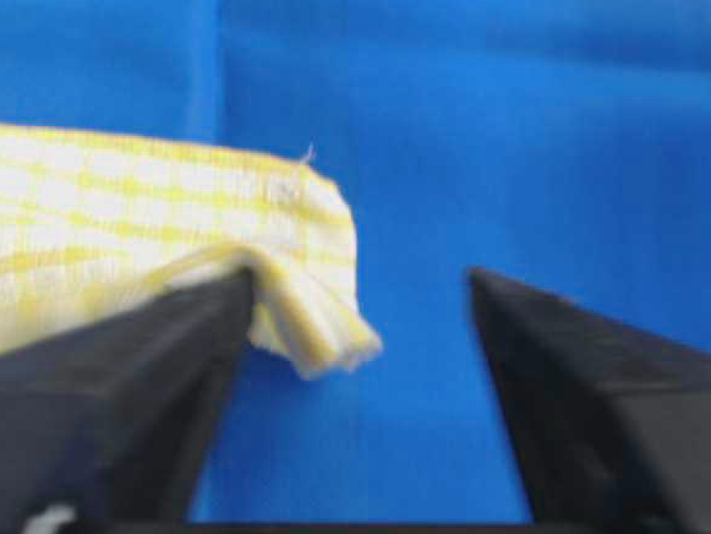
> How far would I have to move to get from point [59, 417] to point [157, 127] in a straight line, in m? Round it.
The distance of point [59, 417] from point [157, 127] is about 0.17 m.
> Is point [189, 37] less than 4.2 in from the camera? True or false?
False
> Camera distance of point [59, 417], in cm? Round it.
Point [59, 417] is at a depth of 9 cm.
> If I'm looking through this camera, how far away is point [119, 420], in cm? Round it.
Point [119, 420] has a depth from the camera of 9 cm.
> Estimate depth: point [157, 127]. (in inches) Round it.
Relative to the camera, point [157, 127] sits at a depth of 10 in.
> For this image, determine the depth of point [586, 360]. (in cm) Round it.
Looking through the camera, point [586, 360] is about 11 cm away.
